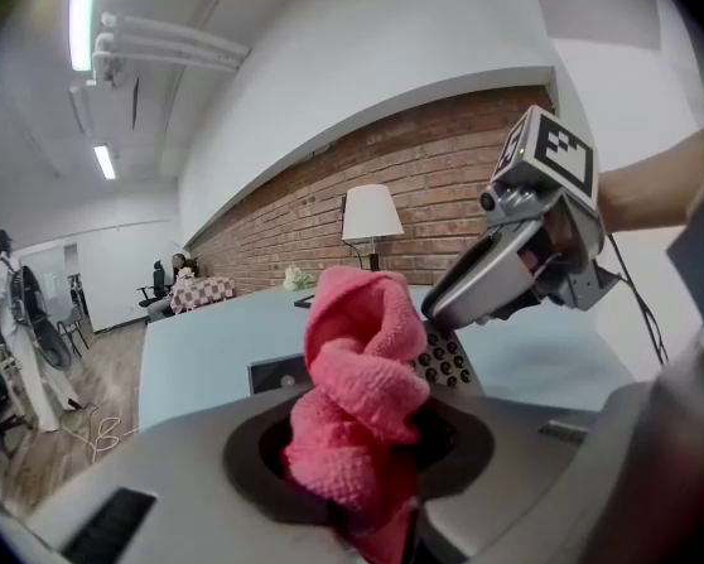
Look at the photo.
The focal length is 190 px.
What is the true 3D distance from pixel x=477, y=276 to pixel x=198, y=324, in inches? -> It's about 26.4 in.
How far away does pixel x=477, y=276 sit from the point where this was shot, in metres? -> About 0.115 m.
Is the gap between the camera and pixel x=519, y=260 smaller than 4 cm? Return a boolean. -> false
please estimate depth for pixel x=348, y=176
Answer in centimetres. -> About 79.1 cm.
